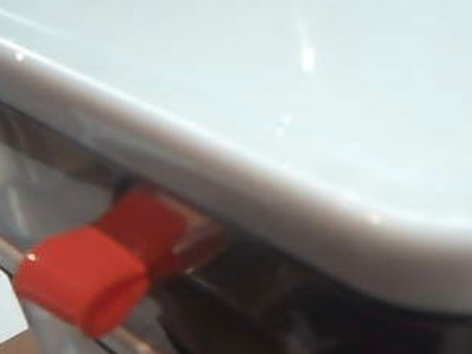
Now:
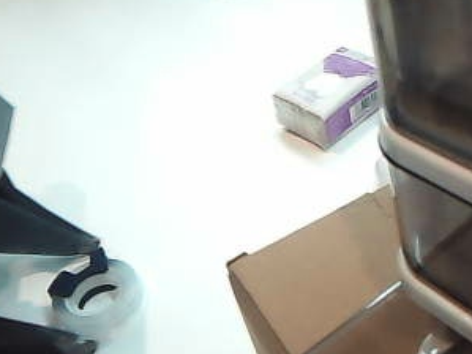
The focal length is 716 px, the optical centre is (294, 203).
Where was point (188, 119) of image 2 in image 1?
out of view
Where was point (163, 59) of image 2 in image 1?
out of view
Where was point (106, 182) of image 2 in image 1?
out of view
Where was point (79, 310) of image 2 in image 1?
out of view
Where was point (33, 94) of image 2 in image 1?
out of view
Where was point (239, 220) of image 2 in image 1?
out of view
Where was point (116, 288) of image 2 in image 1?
out of view
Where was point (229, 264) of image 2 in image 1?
out of view
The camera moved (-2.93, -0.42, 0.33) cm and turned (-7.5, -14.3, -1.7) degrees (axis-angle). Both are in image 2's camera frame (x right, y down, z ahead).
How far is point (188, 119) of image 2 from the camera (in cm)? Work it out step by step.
Match in image 1: out of view, so can't triangulate
Estimated depth ≈ 54.9 cm
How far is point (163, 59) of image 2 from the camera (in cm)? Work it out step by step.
Match in image 1: out of view, so can't triangulate
Estimated depth ≈ 62.8 cm
